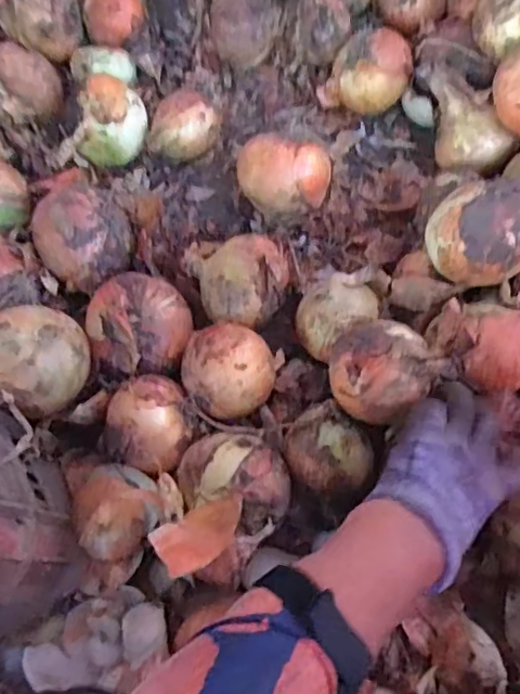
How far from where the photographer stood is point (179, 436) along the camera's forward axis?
1.585 ft

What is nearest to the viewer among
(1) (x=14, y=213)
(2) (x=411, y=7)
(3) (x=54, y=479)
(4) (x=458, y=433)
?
(4) (x=458, y=433)

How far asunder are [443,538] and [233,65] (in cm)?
53.3

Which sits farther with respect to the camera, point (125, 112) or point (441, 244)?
point (125, 112)

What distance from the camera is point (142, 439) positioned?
18.52 inches

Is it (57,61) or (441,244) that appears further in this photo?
(57,61)

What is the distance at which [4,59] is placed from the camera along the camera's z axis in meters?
0.595

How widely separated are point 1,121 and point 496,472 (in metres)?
0.563

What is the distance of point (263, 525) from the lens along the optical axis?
0.438 metres

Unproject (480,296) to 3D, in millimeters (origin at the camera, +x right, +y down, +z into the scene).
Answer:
(188, -43, 509)

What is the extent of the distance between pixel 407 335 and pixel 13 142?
1.485ft

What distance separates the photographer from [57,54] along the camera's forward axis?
643 millimetres

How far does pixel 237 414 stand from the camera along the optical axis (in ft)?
1.617

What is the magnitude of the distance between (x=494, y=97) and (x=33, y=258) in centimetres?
42.8

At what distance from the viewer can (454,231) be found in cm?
45.4

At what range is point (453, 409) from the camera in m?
0.415

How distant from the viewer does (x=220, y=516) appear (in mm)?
424

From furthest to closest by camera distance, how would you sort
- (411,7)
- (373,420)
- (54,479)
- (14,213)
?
(411,7)
(14,213)
(54,479)
(373,420)

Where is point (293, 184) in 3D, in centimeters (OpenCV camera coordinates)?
(3.0, -14.6, 54.4)

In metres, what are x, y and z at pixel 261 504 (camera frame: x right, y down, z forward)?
(0.001, 0.115, 0.440)

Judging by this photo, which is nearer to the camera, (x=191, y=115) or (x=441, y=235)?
(x=441, y=235)

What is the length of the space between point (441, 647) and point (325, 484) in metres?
0.156

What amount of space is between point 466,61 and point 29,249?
442mm
